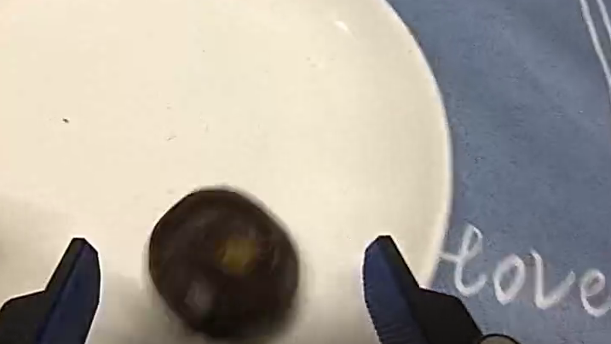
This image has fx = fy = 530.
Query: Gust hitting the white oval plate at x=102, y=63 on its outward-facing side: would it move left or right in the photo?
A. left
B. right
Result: B. right
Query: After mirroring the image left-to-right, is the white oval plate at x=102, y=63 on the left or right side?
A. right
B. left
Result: A. right
